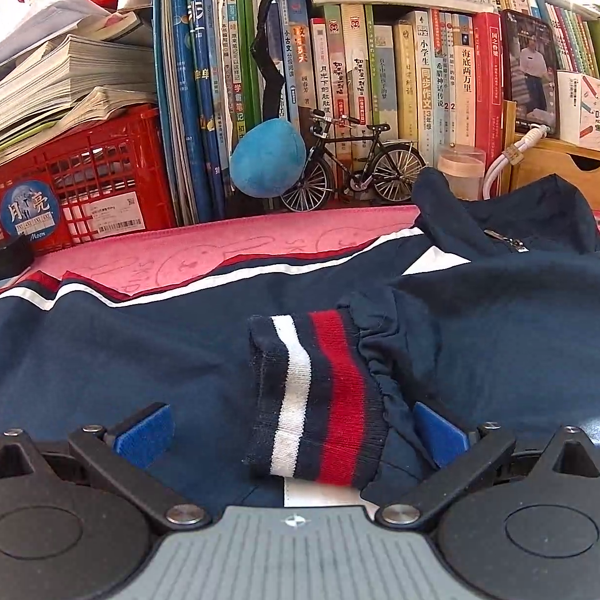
Measured across, the striped cuff comes to 48 millimeters.
A string stretched from the striped cuff at (321, 393) to the navy jacket at (90, 364) would measure 143 millimeters.
